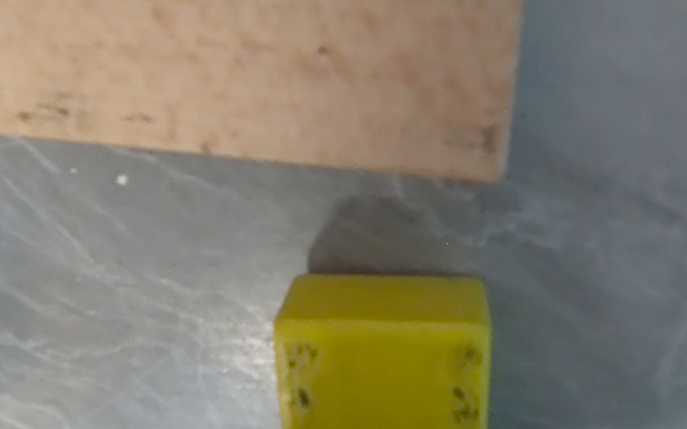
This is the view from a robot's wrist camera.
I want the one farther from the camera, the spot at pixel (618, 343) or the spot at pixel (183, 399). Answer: spot at pixel (183, 399)
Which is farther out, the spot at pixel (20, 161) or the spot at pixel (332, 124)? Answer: spot at pixel (20, 161)
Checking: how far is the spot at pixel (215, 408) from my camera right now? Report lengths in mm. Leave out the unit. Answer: 102
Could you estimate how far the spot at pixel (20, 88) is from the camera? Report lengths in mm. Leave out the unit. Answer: 72
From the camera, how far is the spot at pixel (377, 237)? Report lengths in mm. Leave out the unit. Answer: 84
